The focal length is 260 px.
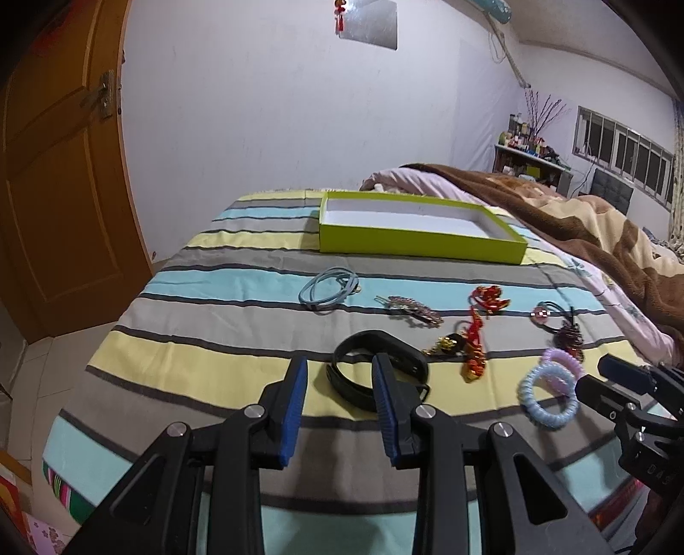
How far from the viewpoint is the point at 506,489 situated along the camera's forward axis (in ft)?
0.14

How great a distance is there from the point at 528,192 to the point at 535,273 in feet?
2.69

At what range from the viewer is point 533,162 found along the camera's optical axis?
1734 mm

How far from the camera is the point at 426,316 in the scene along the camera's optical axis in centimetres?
21.4

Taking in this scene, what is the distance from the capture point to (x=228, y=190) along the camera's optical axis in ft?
3.73

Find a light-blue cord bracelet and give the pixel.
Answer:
(326, 290)

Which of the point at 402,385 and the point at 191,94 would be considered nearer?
the point at 402,385

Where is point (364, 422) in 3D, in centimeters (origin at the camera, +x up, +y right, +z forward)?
(-7.5, 1.5, 13.9)

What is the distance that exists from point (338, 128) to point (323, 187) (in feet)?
1.15

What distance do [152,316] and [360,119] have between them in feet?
4.80

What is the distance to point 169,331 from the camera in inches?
7.36

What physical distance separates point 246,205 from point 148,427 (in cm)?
40.5

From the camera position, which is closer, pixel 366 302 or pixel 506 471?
pixel 506 471

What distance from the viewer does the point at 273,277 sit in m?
0.25

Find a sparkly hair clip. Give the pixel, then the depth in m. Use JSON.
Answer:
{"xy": [412, 309], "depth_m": 0.220}

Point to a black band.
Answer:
(364,344)

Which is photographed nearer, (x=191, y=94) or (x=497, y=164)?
(x=191, y=94)

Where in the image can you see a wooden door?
(56, 192)

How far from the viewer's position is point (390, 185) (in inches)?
29.66

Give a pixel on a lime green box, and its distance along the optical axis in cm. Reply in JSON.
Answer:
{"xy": [421, 247], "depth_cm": 28.9}

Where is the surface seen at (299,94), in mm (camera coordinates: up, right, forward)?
(983, -189, 1011)

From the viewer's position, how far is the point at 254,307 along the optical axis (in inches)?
8.59
